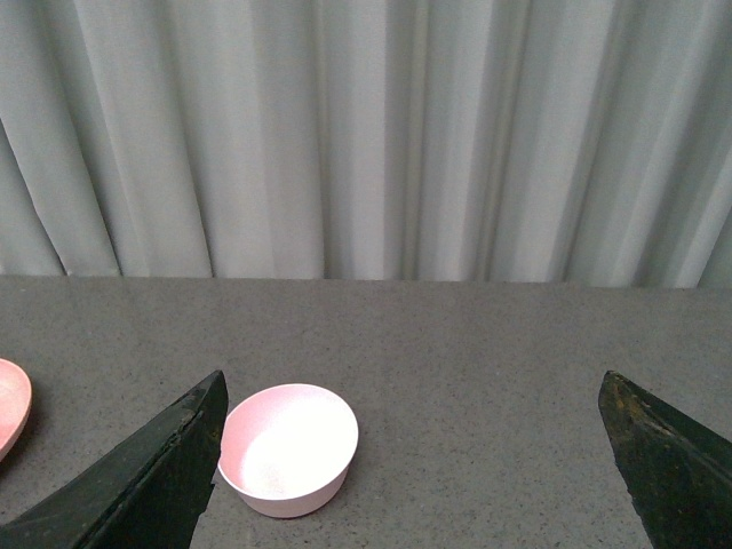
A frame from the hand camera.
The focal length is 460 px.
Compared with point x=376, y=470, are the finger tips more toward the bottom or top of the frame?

top

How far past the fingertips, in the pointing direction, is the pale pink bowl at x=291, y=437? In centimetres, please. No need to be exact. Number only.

23

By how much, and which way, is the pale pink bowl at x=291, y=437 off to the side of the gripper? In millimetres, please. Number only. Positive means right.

-83

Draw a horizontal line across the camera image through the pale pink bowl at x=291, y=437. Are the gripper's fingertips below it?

no

